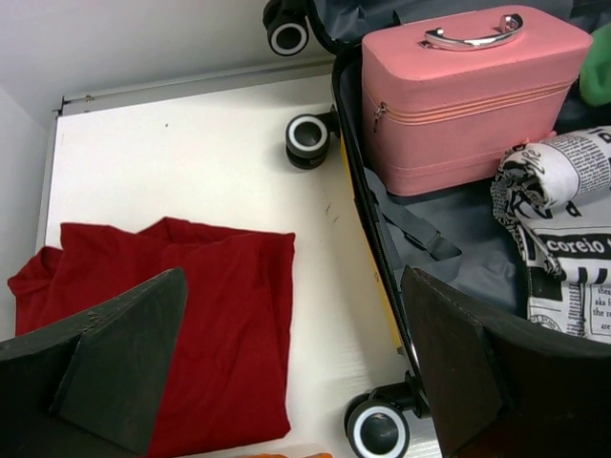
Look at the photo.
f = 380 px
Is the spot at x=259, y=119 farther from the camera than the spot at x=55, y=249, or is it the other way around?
spot at x=259, y=119
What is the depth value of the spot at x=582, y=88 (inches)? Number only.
14.5
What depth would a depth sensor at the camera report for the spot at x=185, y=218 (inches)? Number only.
18.2
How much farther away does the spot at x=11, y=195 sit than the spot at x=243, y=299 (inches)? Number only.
5.2
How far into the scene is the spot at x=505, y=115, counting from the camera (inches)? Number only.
14.4
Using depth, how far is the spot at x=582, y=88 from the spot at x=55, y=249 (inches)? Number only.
23.5
